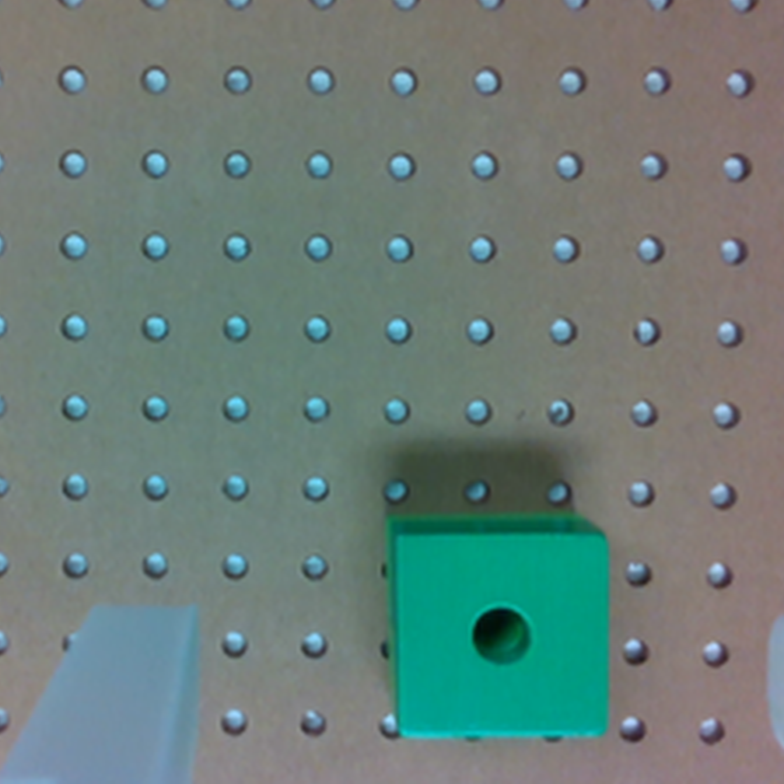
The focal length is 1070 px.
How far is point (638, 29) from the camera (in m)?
0.326
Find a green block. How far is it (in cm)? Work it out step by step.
Pixel: (498, 600)
Endpoints: (498, 516), (498, 736)
Span in pixels = 736 - 516 = 220 px
Physical span ≈ 1.0 cm
Distance = focal length * physical span / span in pixels = 1070 * 1.0 / 220 = 4.9 cm
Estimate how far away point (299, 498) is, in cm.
33.9
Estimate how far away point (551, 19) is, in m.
0.326
